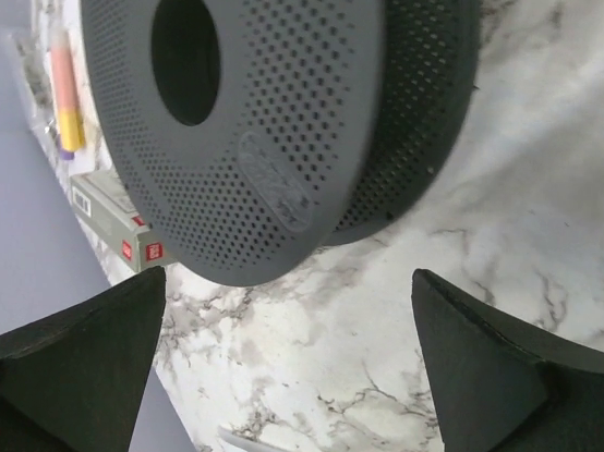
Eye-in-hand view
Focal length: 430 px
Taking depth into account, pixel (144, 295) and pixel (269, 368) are 20 centimetres apart.
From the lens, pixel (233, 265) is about 19 centimetres away.
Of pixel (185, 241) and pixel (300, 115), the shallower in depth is pixel (300, 115).
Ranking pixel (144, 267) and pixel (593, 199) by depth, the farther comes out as pixel (144, 267).
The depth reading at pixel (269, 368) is 31 centimetres.
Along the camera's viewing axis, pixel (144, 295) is 13 centimetres out.
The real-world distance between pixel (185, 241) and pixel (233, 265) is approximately 4 centimetres.
